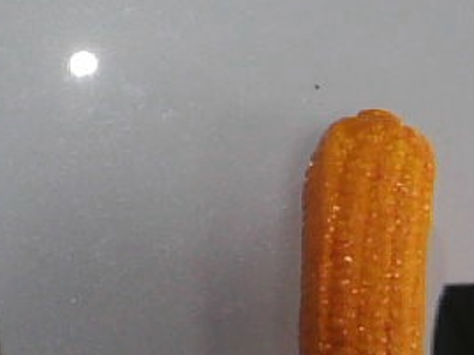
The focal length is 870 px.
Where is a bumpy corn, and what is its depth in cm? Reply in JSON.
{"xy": [370, 177], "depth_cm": 30.4}
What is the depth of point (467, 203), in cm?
34.7
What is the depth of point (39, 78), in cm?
37.7
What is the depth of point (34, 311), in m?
0.33
